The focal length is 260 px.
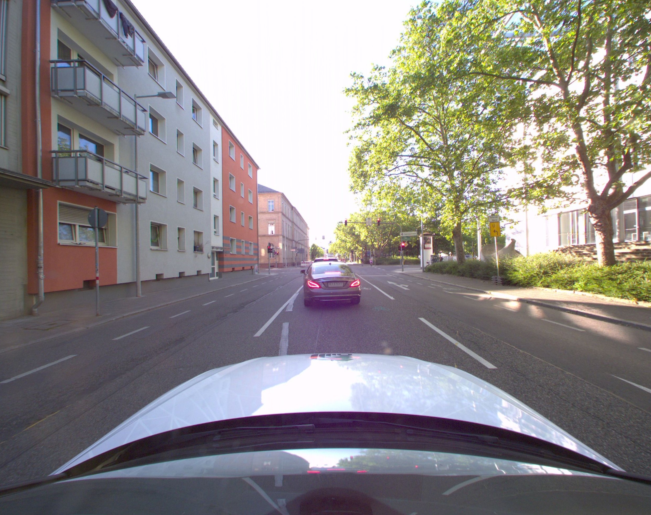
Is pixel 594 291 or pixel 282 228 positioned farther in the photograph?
pixel 282 228

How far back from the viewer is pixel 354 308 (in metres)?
7.69

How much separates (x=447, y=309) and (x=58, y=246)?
12.1m

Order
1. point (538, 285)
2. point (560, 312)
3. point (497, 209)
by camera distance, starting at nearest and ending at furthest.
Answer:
1. point (560, 312)
2. point (538, 285)
3. point (497, 209)

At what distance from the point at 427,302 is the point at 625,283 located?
18.6ft

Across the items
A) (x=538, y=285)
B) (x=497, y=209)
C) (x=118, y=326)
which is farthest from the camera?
(x=497, y=209)

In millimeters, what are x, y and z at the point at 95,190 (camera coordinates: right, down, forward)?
(-7557, -2192, 8456)

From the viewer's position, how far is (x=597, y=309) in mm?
6841

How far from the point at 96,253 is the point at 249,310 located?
20.9 ft

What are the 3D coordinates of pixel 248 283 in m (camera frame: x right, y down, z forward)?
(-5.55, 1.82, 18.44)

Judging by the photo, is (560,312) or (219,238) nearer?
(560,312)

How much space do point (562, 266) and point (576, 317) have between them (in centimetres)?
568

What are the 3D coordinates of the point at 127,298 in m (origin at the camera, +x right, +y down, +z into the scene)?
(-8.31, 1.67, 10.79)

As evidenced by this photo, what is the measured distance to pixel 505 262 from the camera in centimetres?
1358

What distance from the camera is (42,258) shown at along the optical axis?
749 centimetres

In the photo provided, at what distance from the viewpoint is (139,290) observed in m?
11.1

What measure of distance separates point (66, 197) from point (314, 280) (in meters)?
8.48

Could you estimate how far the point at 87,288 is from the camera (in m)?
9.33

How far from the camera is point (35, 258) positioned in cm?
746

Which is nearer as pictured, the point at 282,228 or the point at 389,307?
the point at 389,307

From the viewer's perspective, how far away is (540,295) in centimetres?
920

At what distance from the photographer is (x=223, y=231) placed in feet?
66.6

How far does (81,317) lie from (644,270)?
56.3 feet
